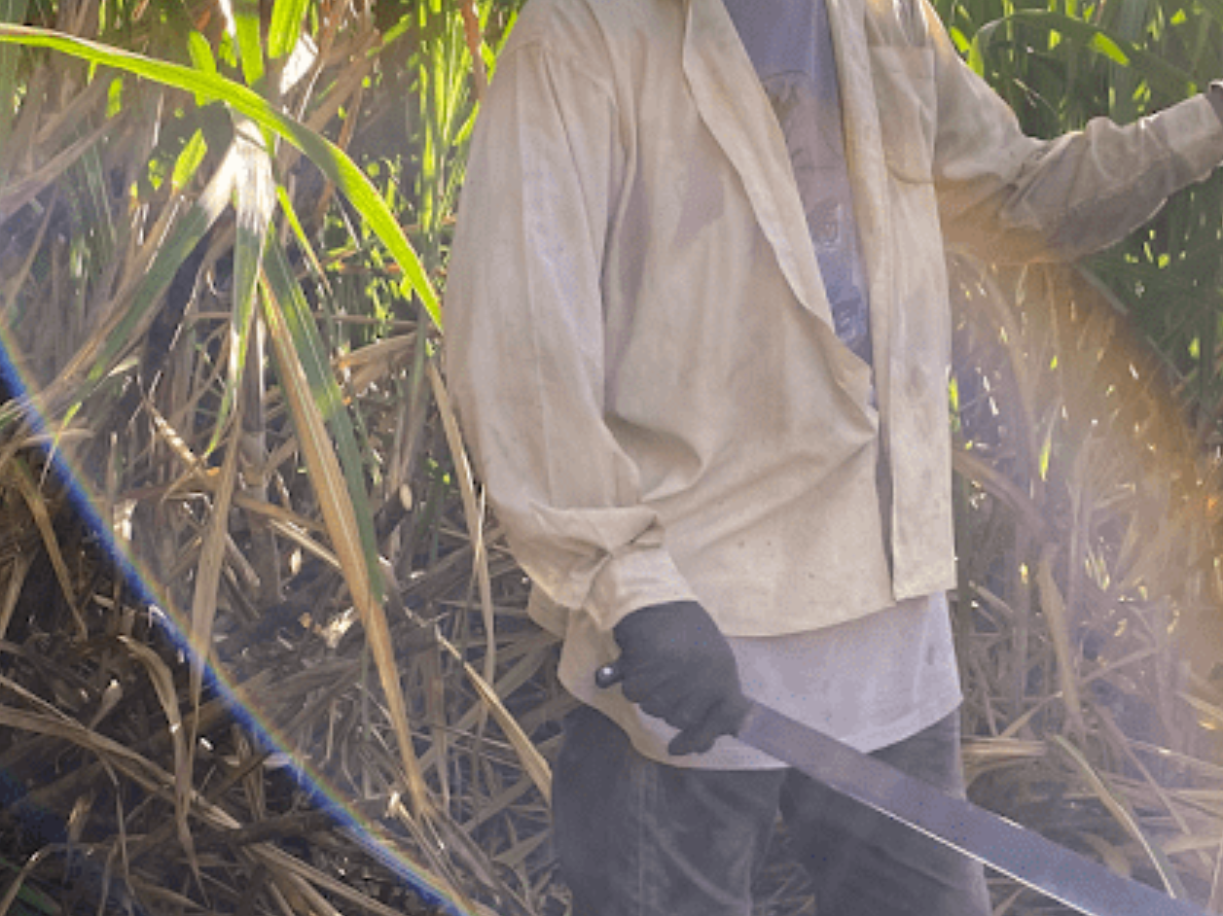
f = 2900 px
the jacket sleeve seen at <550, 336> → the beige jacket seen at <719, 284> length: 21cm.
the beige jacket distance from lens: 281cm.
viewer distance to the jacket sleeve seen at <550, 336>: 271cm.
